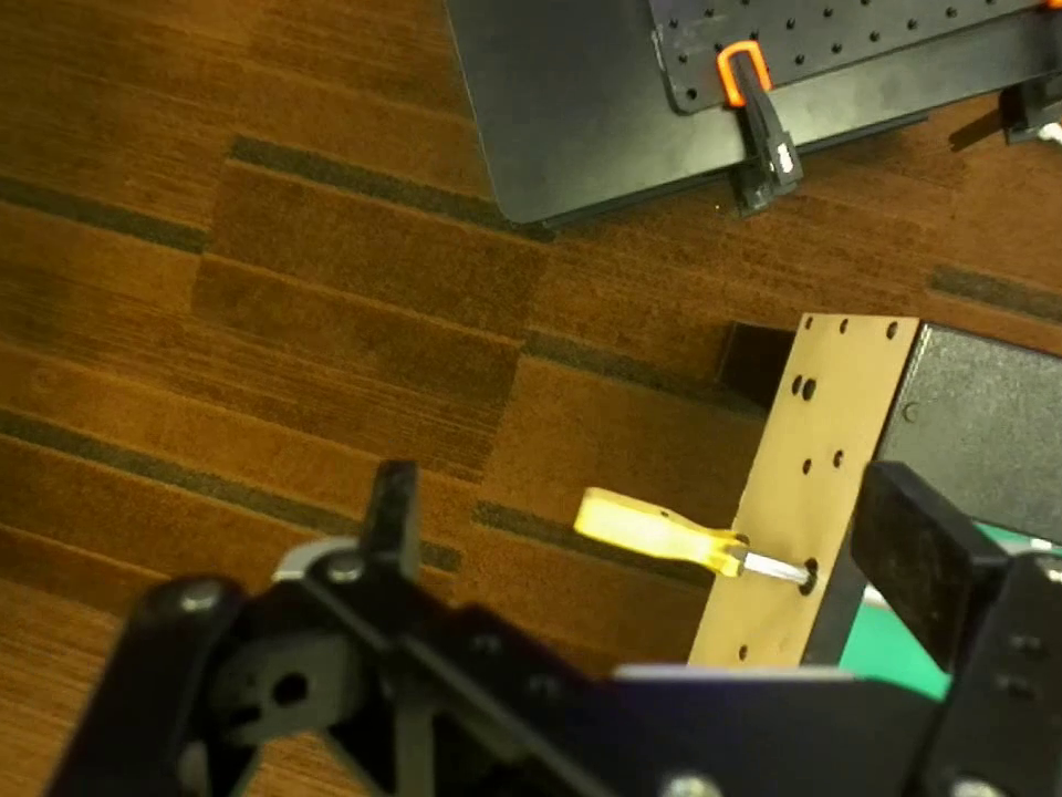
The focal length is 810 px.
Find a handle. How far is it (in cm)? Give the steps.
Position in the image: (654, 530)
Endpoints: (580, 508), (743, 558)
Apparent size = √((743 - 580)² + (558 - 508)²) = 170 px
Real size ≈ 12.6 cm
Depth = focal length · real size / apparent size = 810 · 12.6 / 170 = 60.0 cm
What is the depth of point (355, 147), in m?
1.534
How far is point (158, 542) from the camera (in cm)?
169.4
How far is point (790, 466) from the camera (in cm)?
68.6
